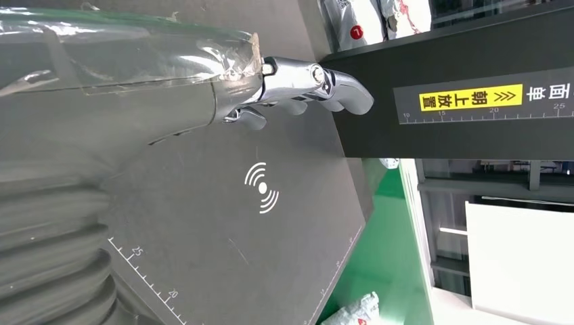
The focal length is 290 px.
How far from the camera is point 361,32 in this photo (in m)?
0.404

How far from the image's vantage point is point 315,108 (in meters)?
0.353

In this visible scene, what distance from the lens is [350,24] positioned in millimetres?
399
